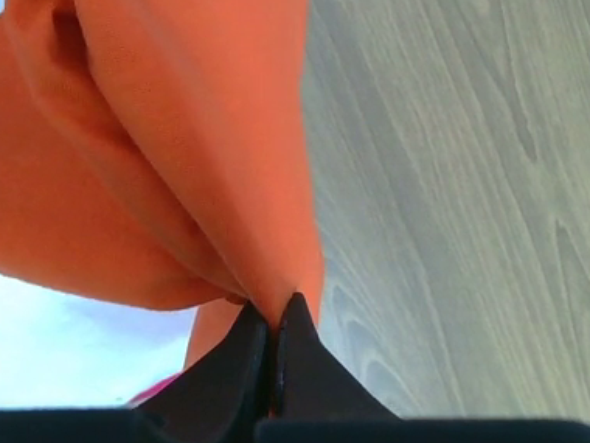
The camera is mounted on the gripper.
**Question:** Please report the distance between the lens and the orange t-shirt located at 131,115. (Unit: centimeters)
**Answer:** Approximately 12.2 cm

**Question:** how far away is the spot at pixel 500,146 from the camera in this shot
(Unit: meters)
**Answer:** Approximately 0.410 m

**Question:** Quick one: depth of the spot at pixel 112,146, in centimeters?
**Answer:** Approximately 12.8 cm

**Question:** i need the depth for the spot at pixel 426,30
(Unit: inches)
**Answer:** Approximately 14.9 in

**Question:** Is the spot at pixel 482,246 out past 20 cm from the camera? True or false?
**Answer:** True

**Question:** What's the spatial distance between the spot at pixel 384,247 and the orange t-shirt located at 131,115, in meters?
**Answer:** Approximately 0.299 m

